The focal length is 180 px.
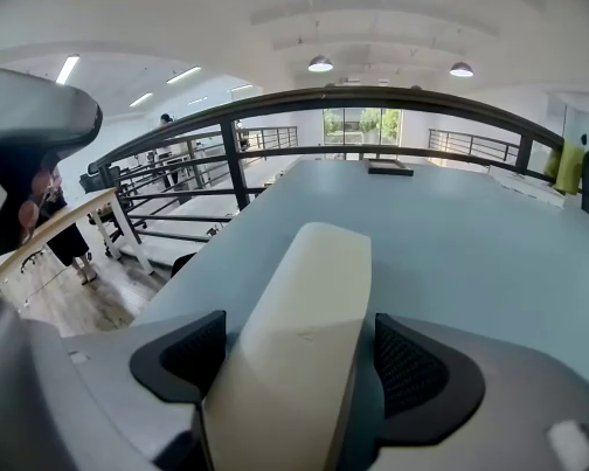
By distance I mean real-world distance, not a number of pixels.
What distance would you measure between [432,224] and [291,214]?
183 millimetres

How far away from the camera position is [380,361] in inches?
3.03

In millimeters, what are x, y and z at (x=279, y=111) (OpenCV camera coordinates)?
(-58, -477, 586)

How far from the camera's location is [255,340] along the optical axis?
0.242 ft

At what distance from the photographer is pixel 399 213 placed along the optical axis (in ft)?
0.703

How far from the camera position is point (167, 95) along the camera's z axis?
3216mm

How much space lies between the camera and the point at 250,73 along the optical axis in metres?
2.902

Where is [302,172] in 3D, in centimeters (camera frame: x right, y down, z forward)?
(1.9, -15.9, 42.5)

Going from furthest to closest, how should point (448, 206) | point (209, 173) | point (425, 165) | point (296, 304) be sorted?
point (209, 173) → point (425, 165) → point (448, 206) → point (296, 304)

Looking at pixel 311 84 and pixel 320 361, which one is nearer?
pixel 320 361

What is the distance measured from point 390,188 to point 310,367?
0.321 m

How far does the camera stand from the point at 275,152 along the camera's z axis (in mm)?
700

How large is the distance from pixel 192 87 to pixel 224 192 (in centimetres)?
460.1

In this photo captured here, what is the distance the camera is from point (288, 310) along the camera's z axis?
8.4cm

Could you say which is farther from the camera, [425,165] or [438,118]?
[438,118]

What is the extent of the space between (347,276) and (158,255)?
5.131 feet

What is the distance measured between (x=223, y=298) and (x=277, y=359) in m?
0.071

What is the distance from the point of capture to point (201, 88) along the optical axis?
3.144m

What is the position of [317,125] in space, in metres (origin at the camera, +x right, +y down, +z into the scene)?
(0.773, -3.756, 5.341)

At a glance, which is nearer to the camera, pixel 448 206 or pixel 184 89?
pixel 448 206

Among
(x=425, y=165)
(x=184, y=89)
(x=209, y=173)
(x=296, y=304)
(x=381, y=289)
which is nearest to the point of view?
(x=296, y=304)

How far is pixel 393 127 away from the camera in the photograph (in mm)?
4863

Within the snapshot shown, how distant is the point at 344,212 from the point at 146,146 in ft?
4.070
